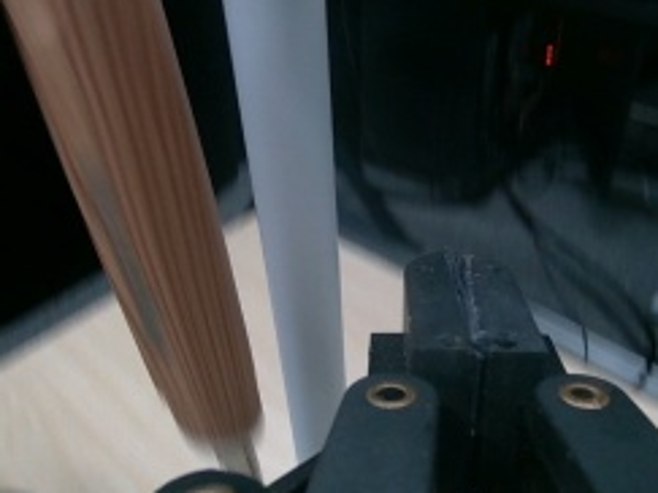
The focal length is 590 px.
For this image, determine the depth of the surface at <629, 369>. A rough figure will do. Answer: That's 125 cm.
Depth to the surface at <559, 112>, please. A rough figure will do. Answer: Depth: 179 cm.
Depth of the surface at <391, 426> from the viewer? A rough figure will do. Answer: I'd estimate 7 cm.
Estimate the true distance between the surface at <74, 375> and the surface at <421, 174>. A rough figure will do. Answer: Close to 146 cm.
